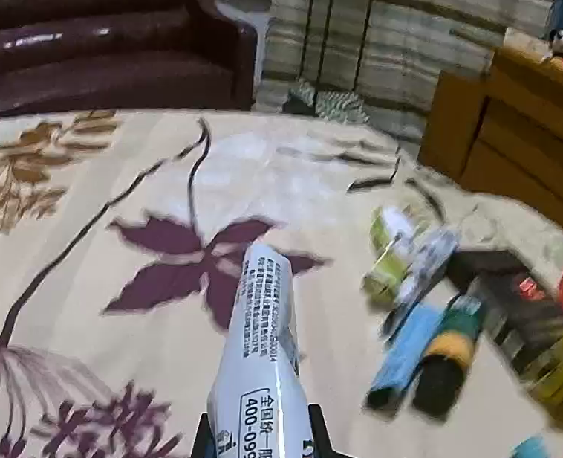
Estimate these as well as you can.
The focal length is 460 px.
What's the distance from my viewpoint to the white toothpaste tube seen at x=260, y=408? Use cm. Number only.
10.2
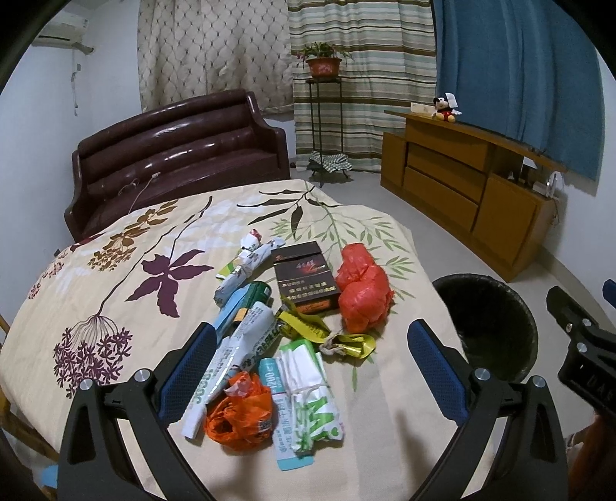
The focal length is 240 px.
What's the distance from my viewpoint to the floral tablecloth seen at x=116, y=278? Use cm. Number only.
27.3
